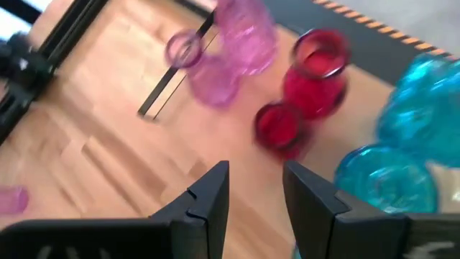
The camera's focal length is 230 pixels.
**Question:** Is the red vase seen at (315, 78) rightward of where the gripper currently is? Write 1 for yes and 0 for no.
**Answer:** 1

**Question:** Which one, up or down in the camera frame, makes the tool point straight at the red vase seen at (315, 78)?
**Answer:** Up.

**Question:** If the gripper moves 5 inches in the direction it points, is it still short of the red vase seen at (315, 78), or not? Write 1 for yes and 0 for no.
**Answer:** 0

